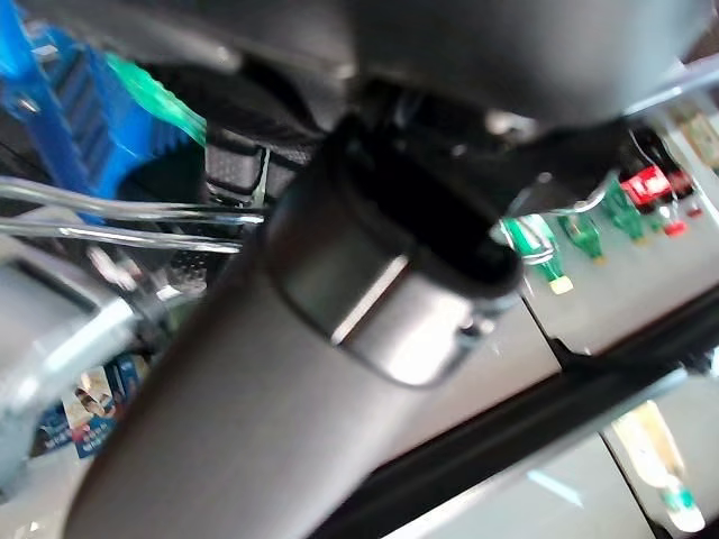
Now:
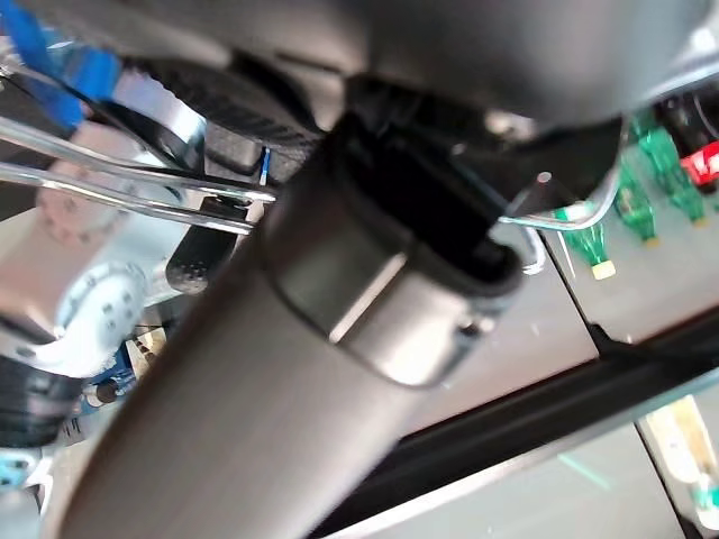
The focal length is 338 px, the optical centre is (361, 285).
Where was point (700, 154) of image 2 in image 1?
[637, 178]
